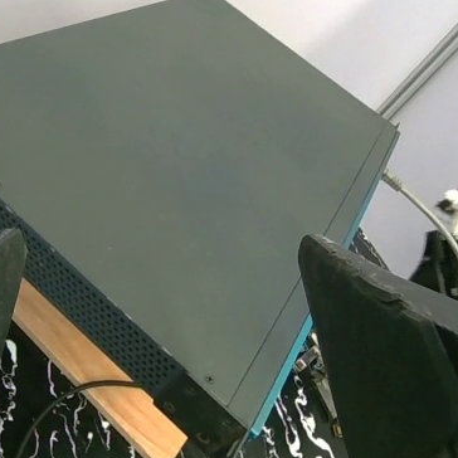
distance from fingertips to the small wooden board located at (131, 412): 443 mm
